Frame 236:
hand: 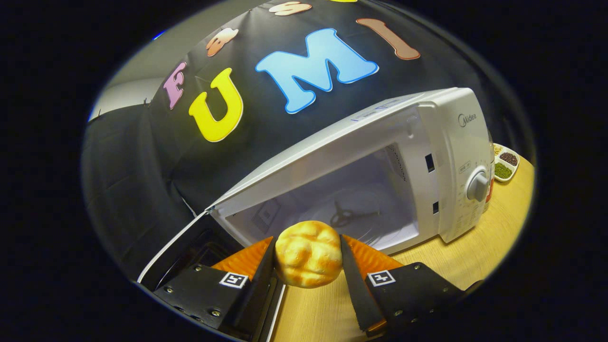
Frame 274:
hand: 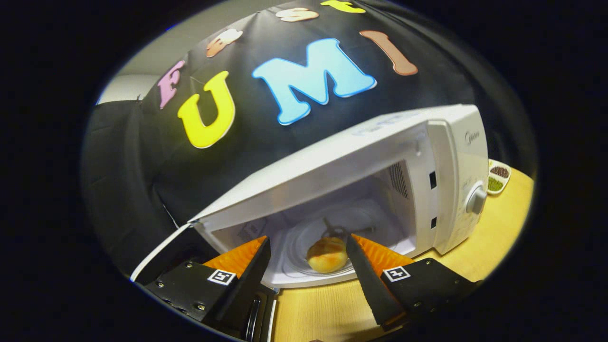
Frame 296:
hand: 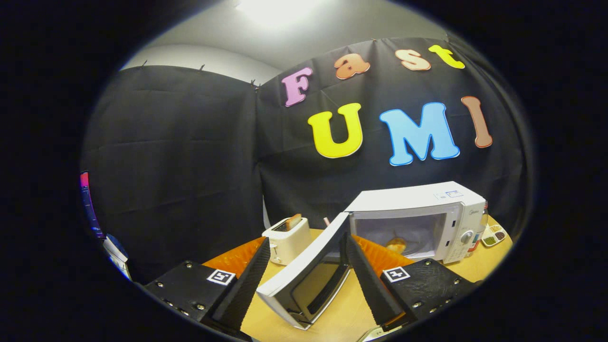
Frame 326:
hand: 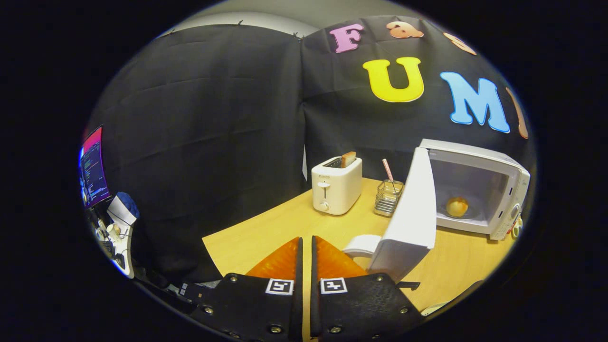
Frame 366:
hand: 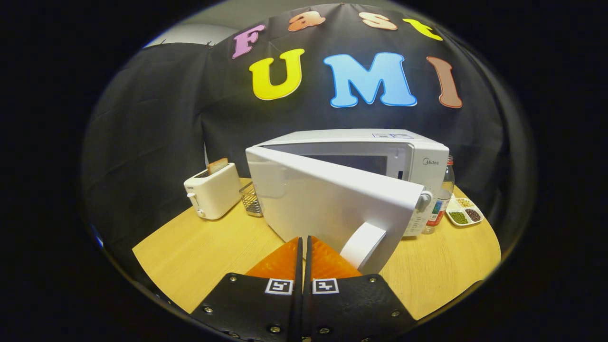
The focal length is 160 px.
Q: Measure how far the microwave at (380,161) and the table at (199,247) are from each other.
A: It comes to 52.5 centimeters.
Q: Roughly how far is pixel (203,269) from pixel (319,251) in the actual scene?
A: Roughly 35.4 centimeters.
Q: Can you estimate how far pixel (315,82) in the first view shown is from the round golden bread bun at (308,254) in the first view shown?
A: Around 50.7 centimeters.
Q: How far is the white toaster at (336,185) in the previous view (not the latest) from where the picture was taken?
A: About 44.0 centimeters from the camera.
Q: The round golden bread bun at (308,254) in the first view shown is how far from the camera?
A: The camera is 10.7 centimeters from the round golden bread bun at (308,254) in the first view shown.
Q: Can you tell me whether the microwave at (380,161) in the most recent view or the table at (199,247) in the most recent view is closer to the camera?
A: It's the microwave.
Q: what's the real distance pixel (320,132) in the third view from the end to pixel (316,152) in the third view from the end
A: About 13.4 centimeters apart.
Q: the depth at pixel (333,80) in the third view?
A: It's about 77.3 centimeters away.
